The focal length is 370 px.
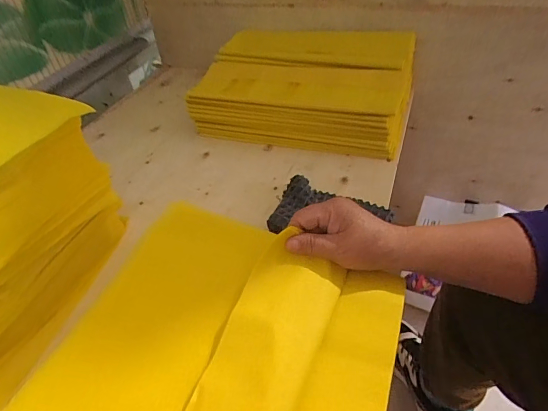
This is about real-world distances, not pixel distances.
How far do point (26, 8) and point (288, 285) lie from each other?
68.3 centimetres

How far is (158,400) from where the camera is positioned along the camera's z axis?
29.9cm

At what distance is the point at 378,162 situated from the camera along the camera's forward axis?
0.63m

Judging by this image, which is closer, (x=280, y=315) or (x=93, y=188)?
(x=280, y=315)

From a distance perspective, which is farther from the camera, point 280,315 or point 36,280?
point 36,280

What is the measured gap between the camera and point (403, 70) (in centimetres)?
67.2

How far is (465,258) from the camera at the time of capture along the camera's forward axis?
34.4 centimetres

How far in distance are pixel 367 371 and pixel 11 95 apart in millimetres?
481

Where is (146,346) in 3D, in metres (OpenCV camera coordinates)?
(-0.113, 0.125, 0.329)

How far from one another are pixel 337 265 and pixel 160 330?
17.6 cm

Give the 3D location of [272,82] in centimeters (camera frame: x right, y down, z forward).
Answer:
(-0.2, -22.9, 69.4)

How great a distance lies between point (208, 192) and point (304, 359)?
0.36 m

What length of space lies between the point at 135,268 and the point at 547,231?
0.42 meters

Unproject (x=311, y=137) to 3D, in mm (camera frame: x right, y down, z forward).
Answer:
(66, -118, 648)

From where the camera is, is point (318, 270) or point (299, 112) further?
point (299, 112)

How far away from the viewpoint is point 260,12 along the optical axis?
2.918ft

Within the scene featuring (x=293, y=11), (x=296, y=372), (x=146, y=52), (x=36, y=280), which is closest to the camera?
(x=296, y=372)

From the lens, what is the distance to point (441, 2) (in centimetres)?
71.9

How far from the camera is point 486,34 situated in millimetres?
725

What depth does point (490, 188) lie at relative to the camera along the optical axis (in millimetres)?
907

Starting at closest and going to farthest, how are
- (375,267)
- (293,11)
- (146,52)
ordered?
(375,267) → (293,11) → (146,52)

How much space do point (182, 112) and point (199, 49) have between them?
393 millimetres

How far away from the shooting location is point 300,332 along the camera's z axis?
31.8 cm
